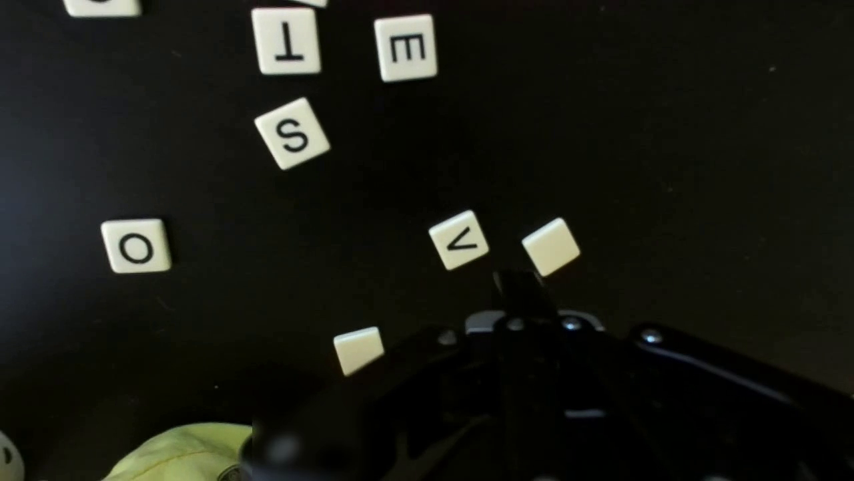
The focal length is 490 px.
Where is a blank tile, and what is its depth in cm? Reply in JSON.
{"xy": [550, 244], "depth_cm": 20.3}
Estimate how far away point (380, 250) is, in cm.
19.2
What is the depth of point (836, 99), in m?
0.199
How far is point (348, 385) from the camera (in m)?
0.102
